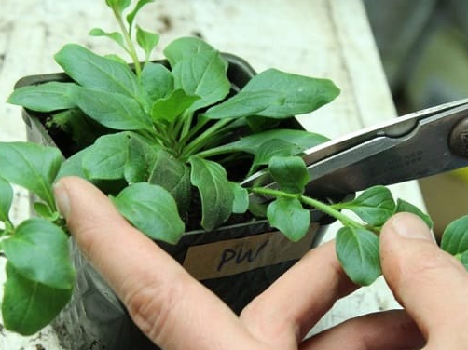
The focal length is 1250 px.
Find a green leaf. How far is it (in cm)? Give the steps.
Position in the image: (277, 96)
Edge pixels: (208, 110), (338, 88)
Span in pixels = √((338 − 208)² + (110 − 88)²) = 132 px
Actual span ≈ 4.4 cm
Depth = focal length × actual span ÷ span in pixels = 1250 × 4.4 ÷ 132 = 41.7 cm
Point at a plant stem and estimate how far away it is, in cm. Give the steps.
Position in the image: (309, 203)
Edge pixels: (251, 187), (366, 227)
Span in pixels = √((366 − 251)² + (227 − 187)²) = 122 px
Actual span ≈ 3.9 cm
Depth = focal length × actual span ÷ span in pixels = 1250 × 3.9 ÷ 122 = 40.0 cm
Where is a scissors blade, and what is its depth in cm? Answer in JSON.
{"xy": [433, 142], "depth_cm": 43.3}
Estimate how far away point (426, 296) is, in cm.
37.2
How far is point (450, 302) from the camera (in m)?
0.367
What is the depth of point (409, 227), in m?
0.388
